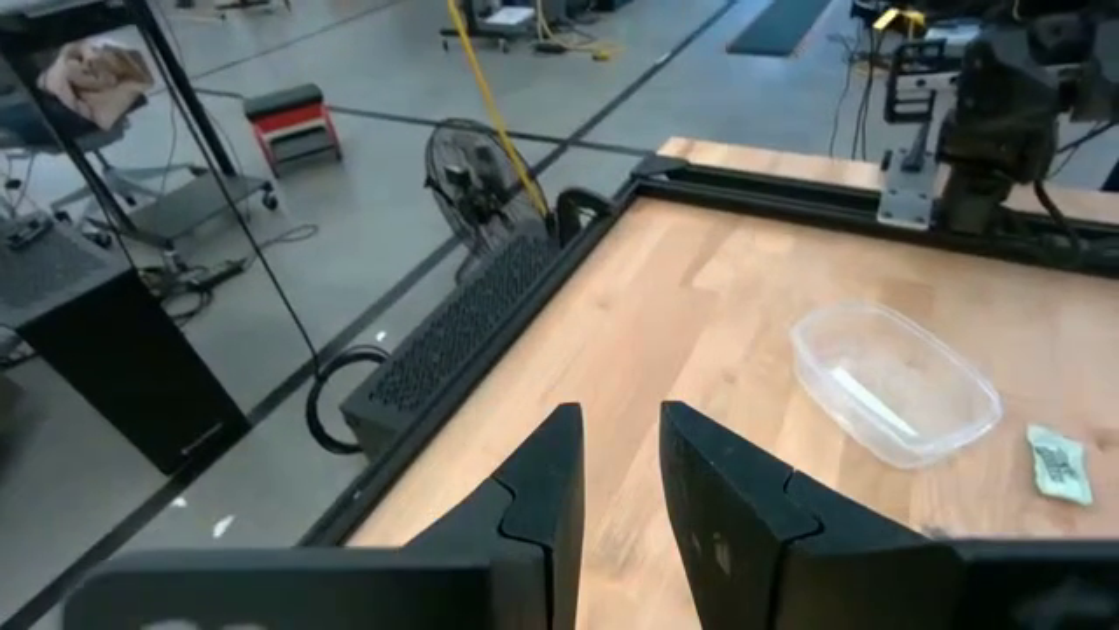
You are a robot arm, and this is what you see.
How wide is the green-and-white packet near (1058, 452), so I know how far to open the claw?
About 3.4 centimeters across.
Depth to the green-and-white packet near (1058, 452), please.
39.8 centimeters, roughly.
